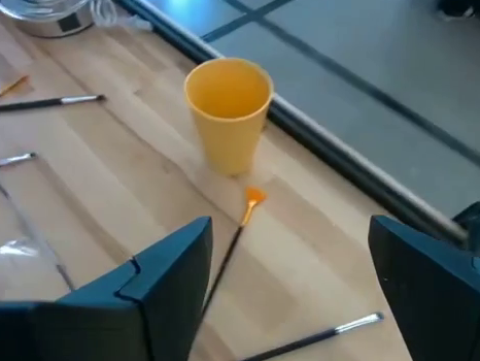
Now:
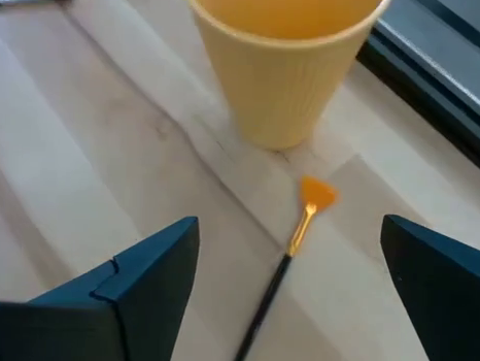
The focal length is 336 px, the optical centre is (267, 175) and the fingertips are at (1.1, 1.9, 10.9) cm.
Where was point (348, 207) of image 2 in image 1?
[273, 201]
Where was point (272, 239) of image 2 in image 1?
[232, 220]
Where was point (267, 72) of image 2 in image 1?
[224, 132]
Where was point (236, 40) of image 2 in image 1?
[211, 120]
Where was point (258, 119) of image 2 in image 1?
[221, 156]
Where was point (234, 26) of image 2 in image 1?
[208, 112]
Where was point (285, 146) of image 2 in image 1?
[237, 172]
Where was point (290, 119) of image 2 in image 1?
[237, 154]
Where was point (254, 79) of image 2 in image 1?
[219, 136]
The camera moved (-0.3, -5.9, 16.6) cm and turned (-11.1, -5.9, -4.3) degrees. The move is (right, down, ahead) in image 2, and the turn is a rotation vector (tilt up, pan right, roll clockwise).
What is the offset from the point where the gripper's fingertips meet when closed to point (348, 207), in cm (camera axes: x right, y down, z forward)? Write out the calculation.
In image 1: (273, 201)
Lens distortion: small
Corrected for the turn = (273, 201) rotated by (11.1, 5.9, 4.3) degrees = (308, 137)
Parallax in y = 137 − 207 = -70 px
Pixels from centre = 137 − 175 = -38 px
Depth = (focal length × move down − pixels from centre × move ahead) / parallax = (336 × (-5.9) − (-38) × 16.6) / (-70) = (-1982.4 − (-630.8)) / (-70) = -1351.6 / (-70) = 19.3 cm
Right of the camera = (x − centre x) × depth / focal length = (348 − 267) × 19.3 / 336 = 4.7 cm
Down from the camera = (y − centre y) × depth / focal length = (207 − 175) × 19.3 / 336 = 1.8 cm
From the fingertips = (right, down, depth) − fingertips = (4.7, 1.8, 19.3) − (1.1, 1.9, 10.9) = (3.6, -0.1, 8.4) cm
Between the fingers? no
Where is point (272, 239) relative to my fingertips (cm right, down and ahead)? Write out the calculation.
In image 1: (232, 220)
Lens distortion: small
Corrected for the turn = (232, 220) rotated by (11.1, 5.9, 4.3) degrees = (266, 153)
Parallax in y = 153 − 239 = -86 px
Pixels from centre = 153 − 175 = -22 px
Depth = (focal length × move down − pixels from centre × move ahead) / parallax = (336 × (-5.9) − (-22) × 16.6) / (-86) = (-1982.4 − (-365.2)) / (-86) = -1617.2 / (-86) = 18.8 cm
Right of the camera = (x − centre x) × depth / focal length = (272 − 267) × 18.8 / 336 = 0.3 cm
Down from the camera = (y − centre y) × depth / focal length = (239 − 175) × 18.8 / 336 = 3.6 cm
From the fingertips = (right, down, depth) − fingertips = (0.3, 3.6, 18.8) − (1.1, 1.9, 10.9) = (-0.8, 1.7, 7.9) cm
Between the fingers? no
